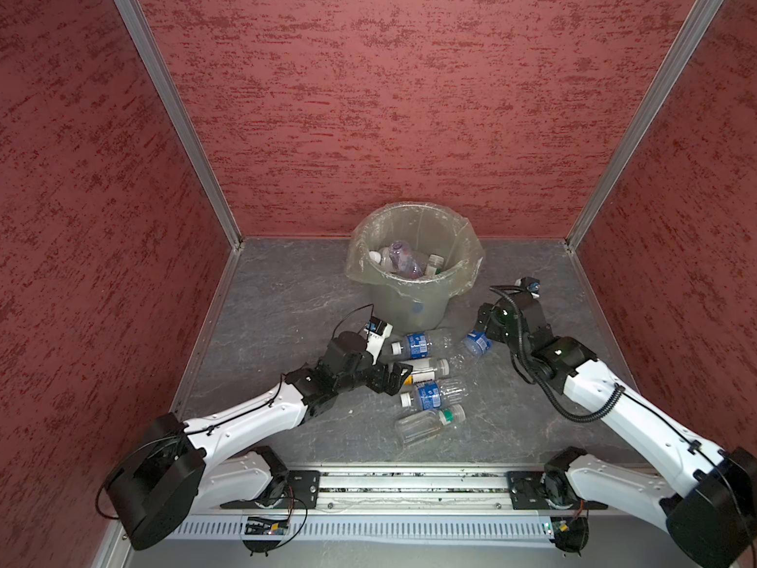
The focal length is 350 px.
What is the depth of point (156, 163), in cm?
85.8
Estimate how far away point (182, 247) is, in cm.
96.8
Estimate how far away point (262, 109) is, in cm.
91.2
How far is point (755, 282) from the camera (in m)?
0.651
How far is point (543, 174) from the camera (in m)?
1.067
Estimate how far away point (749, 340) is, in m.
0.660
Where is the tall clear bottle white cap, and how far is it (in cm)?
(402, 259), 91.3 cm
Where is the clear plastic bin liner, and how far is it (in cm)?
(413, 245), 101.6 cm
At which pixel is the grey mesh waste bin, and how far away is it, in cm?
(417, 256), 100.0 cm
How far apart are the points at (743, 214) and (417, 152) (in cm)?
71.8
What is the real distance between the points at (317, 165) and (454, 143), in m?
0.398
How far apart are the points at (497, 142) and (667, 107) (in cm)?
39.6
